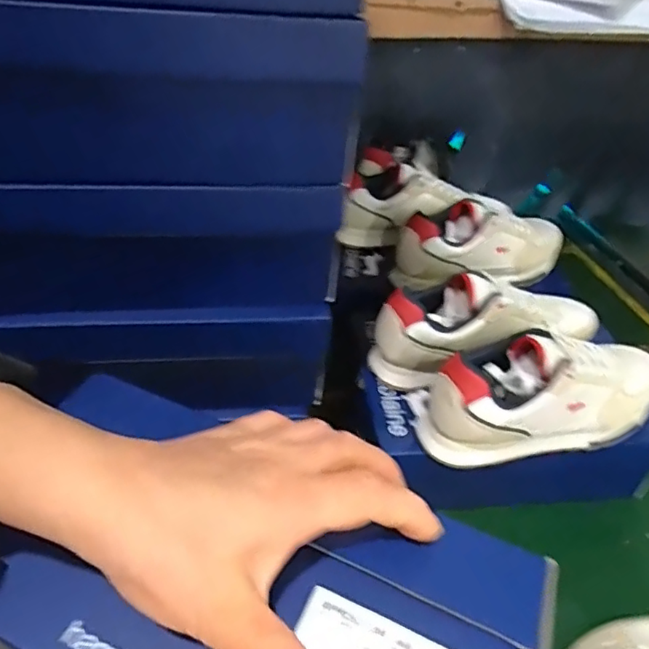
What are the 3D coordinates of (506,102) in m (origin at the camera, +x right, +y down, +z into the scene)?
(0.269, -0.328, 0.853)

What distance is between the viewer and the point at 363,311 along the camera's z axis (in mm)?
807

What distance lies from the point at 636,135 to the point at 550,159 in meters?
0.160

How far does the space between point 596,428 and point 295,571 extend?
471 millimetres

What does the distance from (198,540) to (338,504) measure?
0.181 feet

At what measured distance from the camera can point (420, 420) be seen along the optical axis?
630 millimetres

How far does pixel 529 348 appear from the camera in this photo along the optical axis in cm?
58.5

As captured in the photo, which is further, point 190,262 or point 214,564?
point 190,262

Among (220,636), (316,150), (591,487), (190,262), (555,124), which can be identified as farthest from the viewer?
(555,124)

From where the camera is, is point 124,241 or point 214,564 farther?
point 124,241

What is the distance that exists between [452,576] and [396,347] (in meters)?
0.414

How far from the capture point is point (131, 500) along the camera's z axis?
200mm

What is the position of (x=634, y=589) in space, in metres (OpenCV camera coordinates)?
(0.349, 0.298, 0.648)

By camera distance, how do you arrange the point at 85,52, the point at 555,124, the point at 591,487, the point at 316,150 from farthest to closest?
the point at 555,124, the point at 591,487, the point at 316,150, the point at 85,52

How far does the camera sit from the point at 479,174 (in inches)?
36.50

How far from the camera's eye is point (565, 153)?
3.184 ft

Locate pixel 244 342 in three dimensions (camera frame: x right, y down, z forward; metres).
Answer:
(-0.072, 0.016, 0.520)

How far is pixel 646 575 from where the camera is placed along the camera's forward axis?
66.0 cm

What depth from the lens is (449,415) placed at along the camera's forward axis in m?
0.560

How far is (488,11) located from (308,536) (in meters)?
0.756

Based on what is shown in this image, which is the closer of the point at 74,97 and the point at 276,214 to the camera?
the point at 74,97

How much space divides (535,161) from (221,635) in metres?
0.913

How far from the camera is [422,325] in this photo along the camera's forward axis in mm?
627
